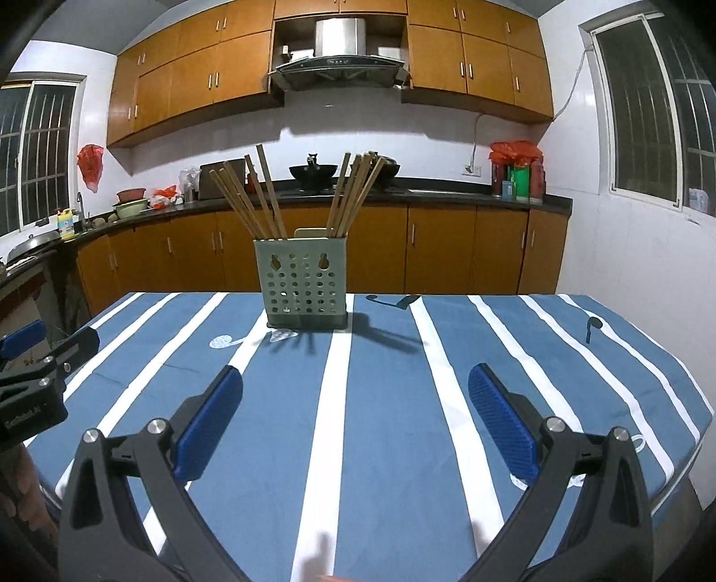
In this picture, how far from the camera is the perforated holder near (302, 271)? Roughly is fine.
39 centimetres
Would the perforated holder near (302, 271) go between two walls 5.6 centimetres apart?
No
